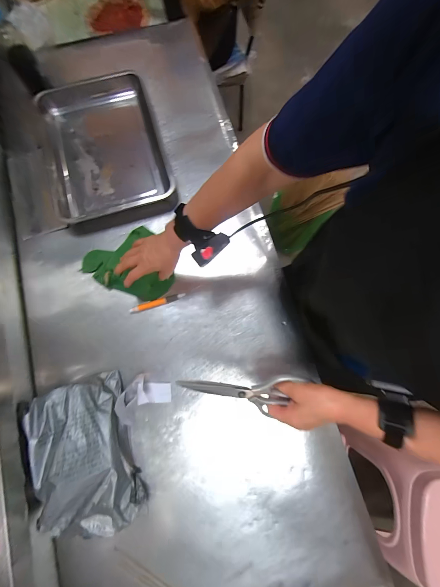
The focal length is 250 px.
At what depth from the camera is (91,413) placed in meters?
0.48

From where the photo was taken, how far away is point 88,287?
58.3 centimetres

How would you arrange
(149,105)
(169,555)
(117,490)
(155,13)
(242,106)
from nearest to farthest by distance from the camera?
1. (117,490)
2. (169,555)
3. (149,105)
4. (155,13)
5. (242,106)

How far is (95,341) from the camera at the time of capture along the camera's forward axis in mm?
548

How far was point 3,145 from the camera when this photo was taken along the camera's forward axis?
0.69 meters

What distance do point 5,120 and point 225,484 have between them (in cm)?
106.0

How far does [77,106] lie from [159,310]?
60.6cm

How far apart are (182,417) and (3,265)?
526mm

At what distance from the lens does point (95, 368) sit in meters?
0.54

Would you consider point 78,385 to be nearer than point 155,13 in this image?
Yes

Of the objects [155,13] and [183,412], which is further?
[155,13]

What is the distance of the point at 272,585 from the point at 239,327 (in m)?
0.47

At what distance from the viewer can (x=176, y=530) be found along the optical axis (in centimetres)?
48.5

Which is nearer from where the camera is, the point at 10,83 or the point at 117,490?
the point at 117,490

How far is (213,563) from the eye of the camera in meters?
0.47

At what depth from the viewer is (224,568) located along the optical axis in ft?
1.54

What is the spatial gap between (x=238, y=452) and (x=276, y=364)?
0.634ft

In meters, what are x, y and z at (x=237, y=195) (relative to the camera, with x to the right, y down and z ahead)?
(0.024, -0.140, 0.360)

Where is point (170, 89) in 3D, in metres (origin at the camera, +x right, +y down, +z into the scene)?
(-0.139, -0.571, 0.707)

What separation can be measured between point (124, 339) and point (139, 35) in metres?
0.92

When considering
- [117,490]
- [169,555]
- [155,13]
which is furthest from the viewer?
[155,13]

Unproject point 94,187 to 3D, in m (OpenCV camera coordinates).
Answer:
(-0.322, -0.270, 0.647)

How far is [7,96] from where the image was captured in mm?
697
